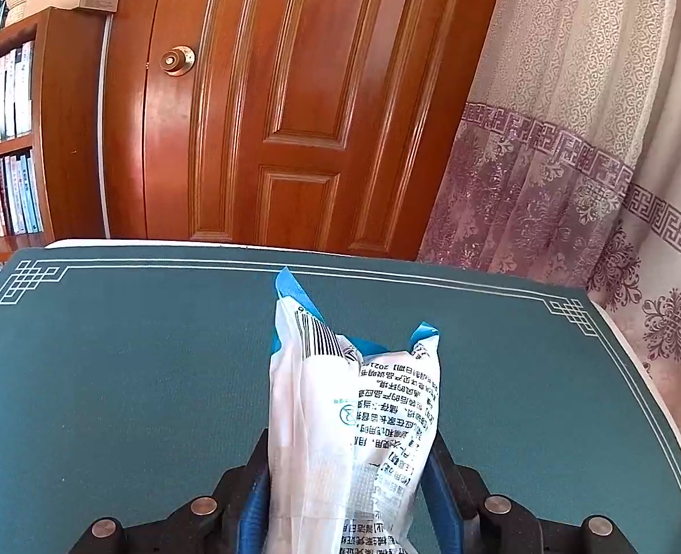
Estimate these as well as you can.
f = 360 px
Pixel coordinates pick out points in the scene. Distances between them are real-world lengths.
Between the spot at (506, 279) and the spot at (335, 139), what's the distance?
That's roughly 21.0 inches.
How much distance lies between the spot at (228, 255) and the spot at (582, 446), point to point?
Best guess: 14.9 inches.
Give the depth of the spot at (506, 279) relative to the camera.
That's 16.6 inches.
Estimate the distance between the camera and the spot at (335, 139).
30.9 inches.
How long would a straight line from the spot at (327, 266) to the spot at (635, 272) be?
Approximately 16.9 inches.
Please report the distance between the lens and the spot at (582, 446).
The spot at (582, 446) sits about 8.9 inches away.
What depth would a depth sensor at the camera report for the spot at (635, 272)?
14.9 inches, roughly.
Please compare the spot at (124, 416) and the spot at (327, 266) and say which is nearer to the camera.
The spot at (124, 416) is nearer.
